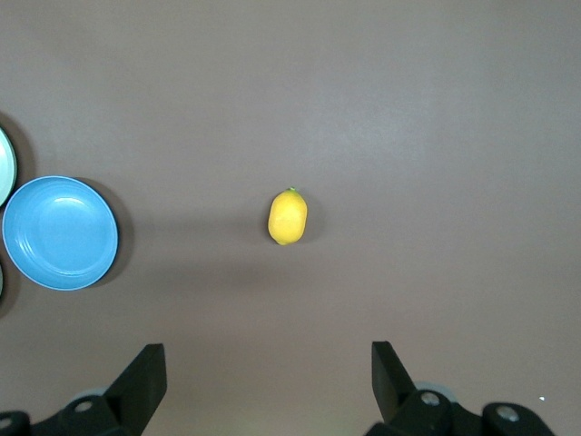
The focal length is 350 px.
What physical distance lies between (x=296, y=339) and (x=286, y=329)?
0.026 metres

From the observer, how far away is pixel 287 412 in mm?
647

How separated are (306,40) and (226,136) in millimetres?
197

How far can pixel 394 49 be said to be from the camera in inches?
21.52

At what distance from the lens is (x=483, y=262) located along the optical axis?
1.944ft

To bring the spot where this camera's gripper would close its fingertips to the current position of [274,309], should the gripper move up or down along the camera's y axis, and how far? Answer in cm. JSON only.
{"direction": "down", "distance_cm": 9.8}

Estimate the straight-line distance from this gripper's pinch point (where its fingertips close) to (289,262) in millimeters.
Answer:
442

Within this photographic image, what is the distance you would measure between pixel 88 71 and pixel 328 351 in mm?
623

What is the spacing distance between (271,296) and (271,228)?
13.5cm

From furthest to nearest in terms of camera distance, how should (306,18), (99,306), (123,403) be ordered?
(99,306) > (306,18) > (123,403)

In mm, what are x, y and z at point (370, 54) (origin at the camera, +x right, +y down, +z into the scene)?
(123, -260, 549)

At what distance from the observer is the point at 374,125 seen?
1.856ft

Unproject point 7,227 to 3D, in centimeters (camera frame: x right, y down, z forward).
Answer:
(-47.5, 1.3, 57.9)

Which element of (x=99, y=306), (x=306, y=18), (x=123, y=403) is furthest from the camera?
(x=99, y=306)

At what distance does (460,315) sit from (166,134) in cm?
58.9

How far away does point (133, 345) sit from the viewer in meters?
0.637

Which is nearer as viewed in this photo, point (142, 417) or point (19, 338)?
point (142, 417)

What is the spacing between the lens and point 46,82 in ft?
1.876

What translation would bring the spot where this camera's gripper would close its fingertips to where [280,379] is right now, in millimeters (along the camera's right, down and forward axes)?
(-12, 231, 474)

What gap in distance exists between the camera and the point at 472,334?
613 millimetres

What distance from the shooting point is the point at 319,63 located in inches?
21.81

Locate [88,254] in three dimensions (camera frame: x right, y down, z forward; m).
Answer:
(-0.351, 0.061, 0.599)

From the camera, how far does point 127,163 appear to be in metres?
0.588

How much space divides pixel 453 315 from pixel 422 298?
63 mm

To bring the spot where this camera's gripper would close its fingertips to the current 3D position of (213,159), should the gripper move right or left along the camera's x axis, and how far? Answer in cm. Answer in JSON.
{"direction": "left", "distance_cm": 12.0}

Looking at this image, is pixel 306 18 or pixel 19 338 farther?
pixel 19 338
